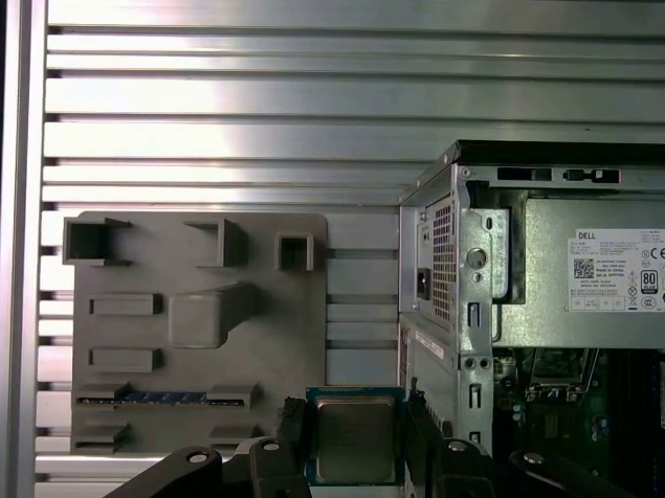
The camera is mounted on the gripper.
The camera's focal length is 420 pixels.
how far point column 525, row 198 from point column 412, row 161
Answer in metres.
=> about 0.176 m
How much more remote from the camera is point column 412, row 161 than point column 525, row 198? Answer in metres.
=> about 0.166 m
What depth would a depth sensor at the camera report for point column 404, row 243? Answer in metres.
=> about 0.358 m
Tell me the distance between the camera and point column 534, row 78. Answer in metres.
=> about 0.375 m
Find the distance between point column 418, row 119 and the camera. Answer in metres.
=> about 0.371 m
Point column 509, row 205 and point column 598, row 92: how much farther off is the second one? Answer in metres.
=> about 0.174 m
Estimate, in the real 3D scene, the distance from point column 598, row 92 to point column 418, row 119. Answer in metres.
=> about 0.168 m
